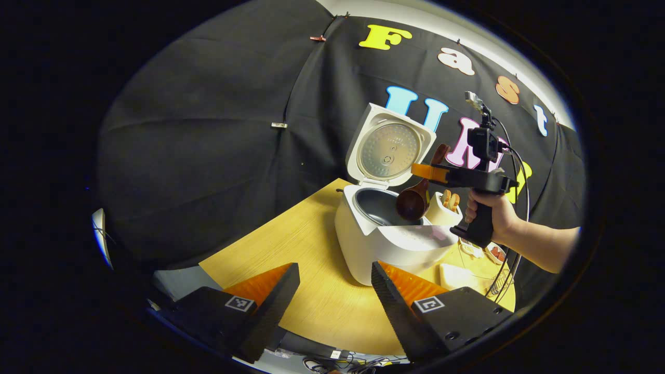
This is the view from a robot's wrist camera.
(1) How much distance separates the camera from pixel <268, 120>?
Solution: 73.9 cm
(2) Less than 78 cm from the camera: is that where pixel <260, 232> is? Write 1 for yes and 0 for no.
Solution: 1
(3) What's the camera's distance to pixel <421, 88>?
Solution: 60.7 cm
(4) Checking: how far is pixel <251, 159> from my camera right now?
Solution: 76.7 cm
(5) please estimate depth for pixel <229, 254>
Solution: 28.5 cm
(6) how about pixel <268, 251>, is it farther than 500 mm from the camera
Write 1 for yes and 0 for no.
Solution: 0
